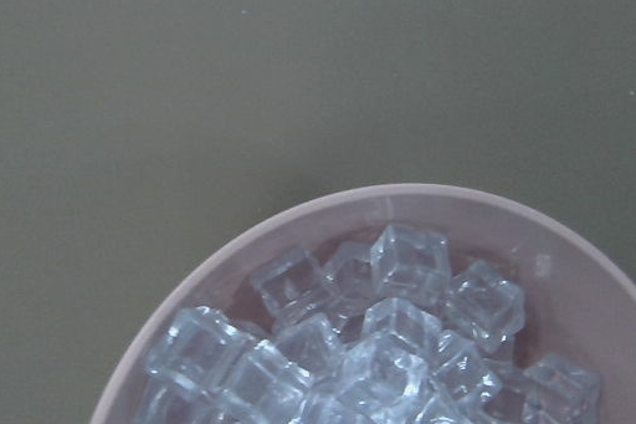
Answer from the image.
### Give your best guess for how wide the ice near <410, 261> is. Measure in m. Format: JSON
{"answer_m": 0.031}

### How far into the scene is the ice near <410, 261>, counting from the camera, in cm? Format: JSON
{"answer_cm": 21.5}

